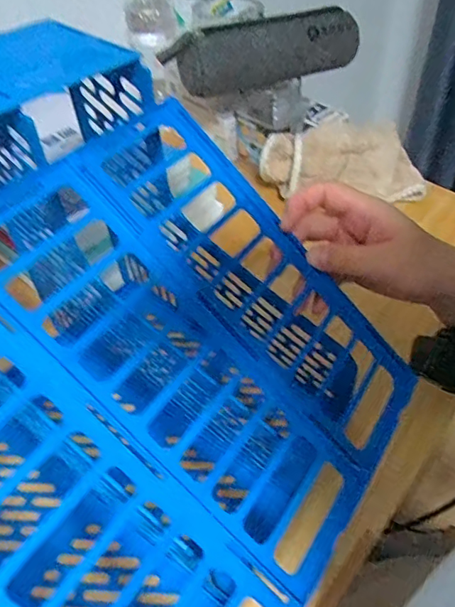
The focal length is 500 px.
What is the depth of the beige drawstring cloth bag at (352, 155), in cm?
59.8
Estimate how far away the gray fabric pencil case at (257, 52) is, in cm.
55.3
